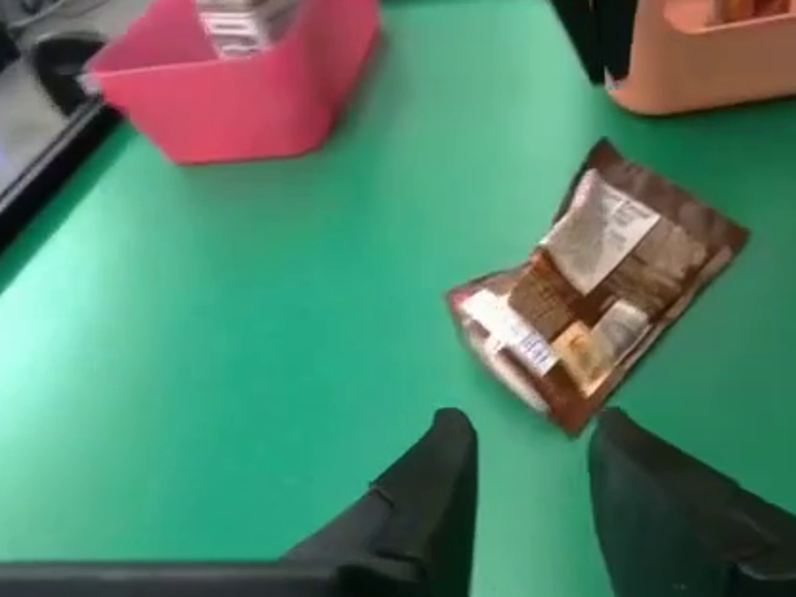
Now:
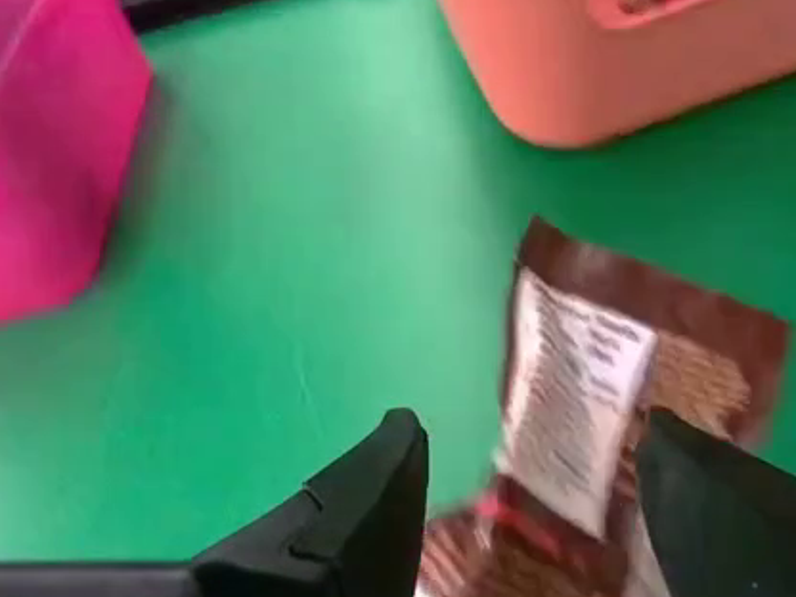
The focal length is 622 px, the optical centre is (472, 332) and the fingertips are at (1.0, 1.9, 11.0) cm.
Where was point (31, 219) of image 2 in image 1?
[296, 96]
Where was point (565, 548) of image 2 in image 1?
[566, 292]
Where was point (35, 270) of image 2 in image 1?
[287, 129]
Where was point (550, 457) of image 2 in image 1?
[572, 251]
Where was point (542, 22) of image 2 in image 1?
[639, 22]
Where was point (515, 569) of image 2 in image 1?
[538, 291]
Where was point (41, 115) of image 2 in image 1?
[321, 34]
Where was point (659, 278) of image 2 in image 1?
[670, 187]
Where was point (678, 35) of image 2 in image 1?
[738, 45]
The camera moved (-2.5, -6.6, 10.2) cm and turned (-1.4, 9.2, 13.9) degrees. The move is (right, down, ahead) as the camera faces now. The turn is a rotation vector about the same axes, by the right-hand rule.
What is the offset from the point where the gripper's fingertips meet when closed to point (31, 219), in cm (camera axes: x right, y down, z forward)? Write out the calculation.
Match in image 1: (296, 96)
Lens distortion: small
Corrected for the turn = (296, 96) rotated by (1.4, -9.2, -13.9) degrees = (121, 127)
Shift in y = 127 - 219 = -92 px
Pixels from centre = 127 - 332 = -205 px
Depth = (focal length * move down - pixels from centre * move ahead) / shift = (622 * (-6.6) - (-205) * 10.2) / (-92) = (-4105.2 - (-2091)) / (-92) = -2014.2 / (-92) = 21.9 cm
Right of the camera ~ -15.7 cm
Down from the camera ~ -4.1 cm
From the fingertips = (right, down, depth) - fingertips = (-15.7, -4.1, 21.9) - (1.0, 1.9, 11.0) = (-16.7, -6.0, 10.9) cm
Is that point where the fingertips would close? no
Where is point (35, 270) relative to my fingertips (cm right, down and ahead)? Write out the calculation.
Match in image 1: (287, 129)
Lens distortion: small
Corrected for the turn = (287, 129) rotated by (1.4, -9.2, -13.9) degrees = (120, 164)
Shift in y = 164 - 270 = -106 px
Pixels from centre = 164 - 332 = -168 px
Depth = (focal length * move down - pixels from centre * move ahead) / shift = (622 * (-6.6) - (-168) * 10.2) / (-106) = (-4105.2 - (-1713.6)) / (-106) = -2391.6 / (-106) = 22.6 cm
Right of the camera ~ -16.1 cm
Down from the camera ~ -2.3 cm
From the fingertips = (right, down, depth) - fingertips = (-16.1, -2.3, 22.6) - (1.0, 1.9, 11.0) = (-17.1, -4.2, 11.6) cm
Is that point where the fingertips would close? no
